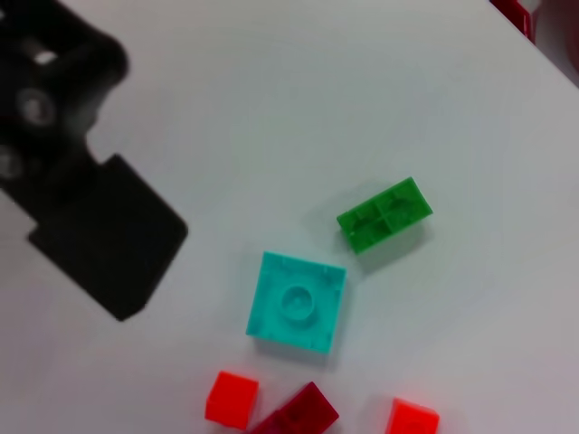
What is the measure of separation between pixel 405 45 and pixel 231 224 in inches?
3.93

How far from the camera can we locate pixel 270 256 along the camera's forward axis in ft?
0.673

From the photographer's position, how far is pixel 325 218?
0.216 metres

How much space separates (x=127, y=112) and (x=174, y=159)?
0.092 ft

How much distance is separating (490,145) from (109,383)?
0.174 metres

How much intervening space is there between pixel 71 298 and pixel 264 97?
0.111 metres

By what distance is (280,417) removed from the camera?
19.9 centimetres

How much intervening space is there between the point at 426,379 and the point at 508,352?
0.032 metres

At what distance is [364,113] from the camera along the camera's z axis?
0.220m

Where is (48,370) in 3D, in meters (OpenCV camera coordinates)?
(-0.091, 0.058, 0.217)

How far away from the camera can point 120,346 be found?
21.6cm

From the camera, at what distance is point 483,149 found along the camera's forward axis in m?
0.215

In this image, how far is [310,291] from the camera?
20.4 cm

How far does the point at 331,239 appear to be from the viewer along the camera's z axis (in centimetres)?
21.5

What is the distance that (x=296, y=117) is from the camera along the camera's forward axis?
22.2 cm

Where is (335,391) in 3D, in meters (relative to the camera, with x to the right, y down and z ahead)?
(0.019, 0.064, 0.208)

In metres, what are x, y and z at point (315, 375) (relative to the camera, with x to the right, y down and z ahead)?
(0.012, 0.059, 0.209)

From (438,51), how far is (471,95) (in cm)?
2.2
